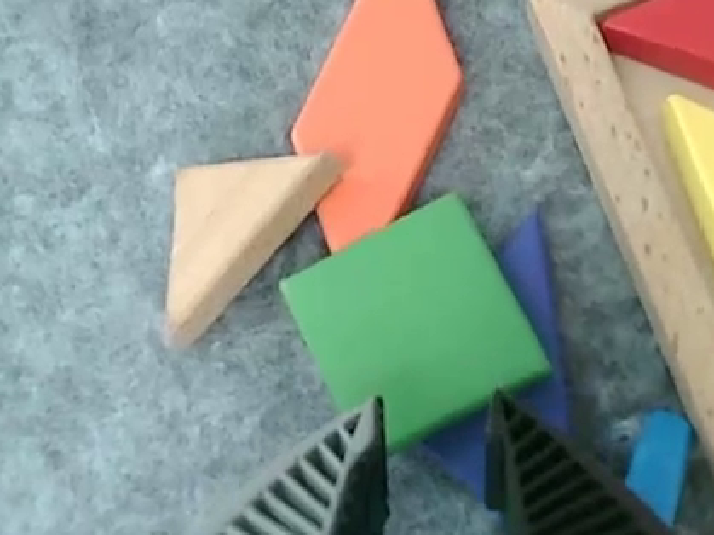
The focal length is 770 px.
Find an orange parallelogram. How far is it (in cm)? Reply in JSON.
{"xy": [382, 96], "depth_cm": 15.9}
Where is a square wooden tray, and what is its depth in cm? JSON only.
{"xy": [662, 316], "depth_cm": 14.7}
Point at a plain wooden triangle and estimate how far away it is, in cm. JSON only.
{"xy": [236, 230], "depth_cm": 15.3}
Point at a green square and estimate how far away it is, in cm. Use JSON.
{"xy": [413, 316], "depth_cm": 14.0}
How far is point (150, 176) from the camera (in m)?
0.166
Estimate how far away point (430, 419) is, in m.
0.136
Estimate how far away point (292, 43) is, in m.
0.171
